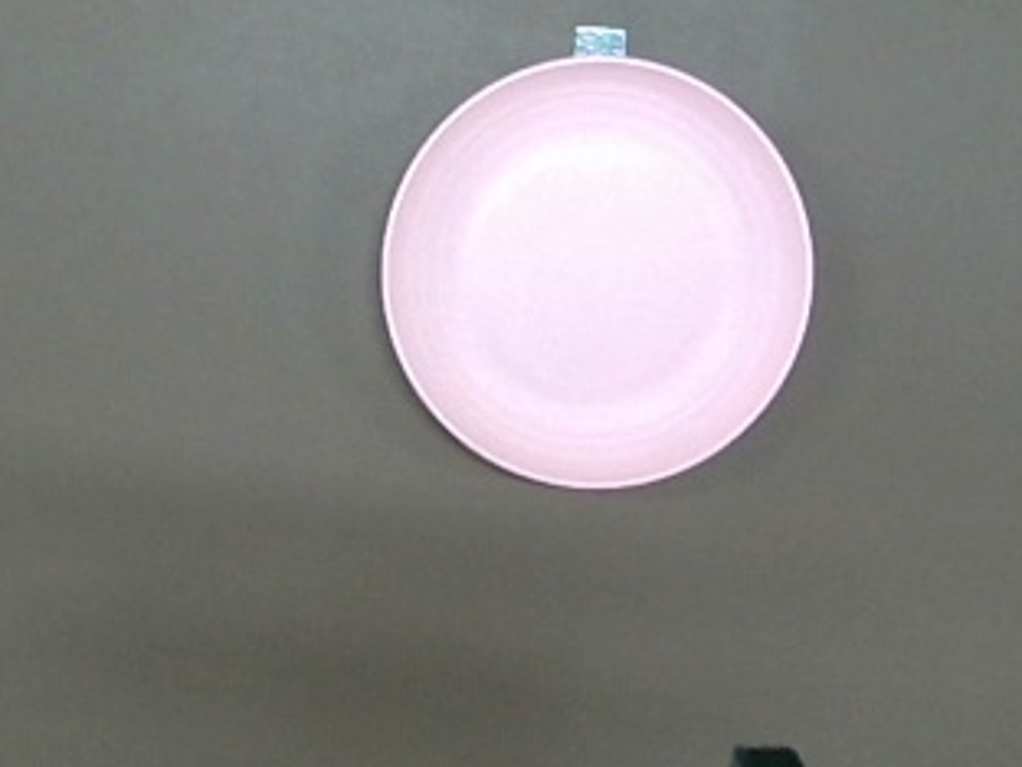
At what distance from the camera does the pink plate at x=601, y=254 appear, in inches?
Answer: Around 23.6in
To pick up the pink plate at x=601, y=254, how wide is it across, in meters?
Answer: Around 0.199m
